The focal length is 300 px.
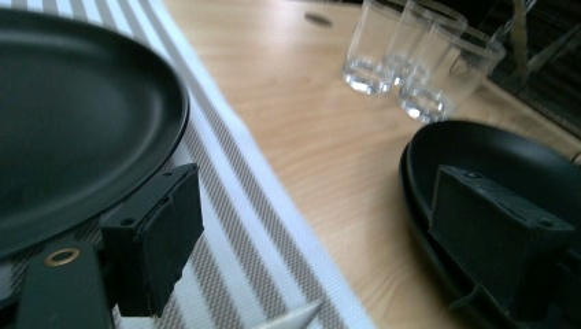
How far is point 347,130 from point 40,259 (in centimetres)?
24.1

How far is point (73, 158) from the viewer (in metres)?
0.166

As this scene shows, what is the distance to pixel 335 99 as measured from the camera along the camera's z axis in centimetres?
30.6

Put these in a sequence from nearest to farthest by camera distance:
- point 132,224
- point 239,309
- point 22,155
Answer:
point 132,224 < point 239,309 < point 22,155

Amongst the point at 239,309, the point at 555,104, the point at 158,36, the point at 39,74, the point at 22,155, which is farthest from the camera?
the point at 555,104

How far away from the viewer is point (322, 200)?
202 mm

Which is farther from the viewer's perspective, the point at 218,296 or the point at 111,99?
the point at 111,99

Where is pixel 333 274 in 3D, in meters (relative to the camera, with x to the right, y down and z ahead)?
(0.024, 0.061, 0.165)

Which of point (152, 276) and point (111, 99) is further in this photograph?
point (111, 99)

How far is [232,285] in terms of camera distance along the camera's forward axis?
0.146 m

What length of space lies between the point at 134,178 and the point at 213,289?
0.221 ft

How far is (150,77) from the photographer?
0.718 ft

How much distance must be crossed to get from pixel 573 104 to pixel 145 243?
529 mm

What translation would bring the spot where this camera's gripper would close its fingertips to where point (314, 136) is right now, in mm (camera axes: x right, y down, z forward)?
(11, -31, 138)

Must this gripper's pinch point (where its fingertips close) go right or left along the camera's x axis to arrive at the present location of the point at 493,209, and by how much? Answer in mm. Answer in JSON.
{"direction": "right", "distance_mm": 40}

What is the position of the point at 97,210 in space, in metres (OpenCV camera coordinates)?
(-0.083, 0.020, 0.128)

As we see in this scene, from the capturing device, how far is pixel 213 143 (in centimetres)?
21.2

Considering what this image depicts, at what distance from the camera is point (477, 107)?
1.287ft

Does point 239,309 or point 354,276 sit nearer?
point 239,309

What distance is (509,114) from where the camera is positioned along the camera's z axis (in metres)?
0.406

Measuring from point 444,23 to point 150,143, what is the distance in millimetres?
321

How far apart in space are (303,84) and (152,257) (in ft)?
0.882

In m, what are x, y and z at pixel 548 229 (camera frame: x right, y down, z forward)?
(0.053, 0.013, 0.061)

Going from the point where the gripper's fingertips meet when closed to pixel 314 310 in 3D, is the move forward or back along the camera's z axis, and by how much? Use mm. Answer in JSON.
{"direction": "forward", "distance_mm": 34}

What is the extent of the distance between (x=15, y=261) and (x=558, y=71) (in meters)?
0.558

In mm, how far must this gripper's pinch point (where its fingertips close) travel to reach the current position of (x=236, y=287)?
72

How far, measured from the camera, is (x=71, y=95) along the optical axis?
19.9cm
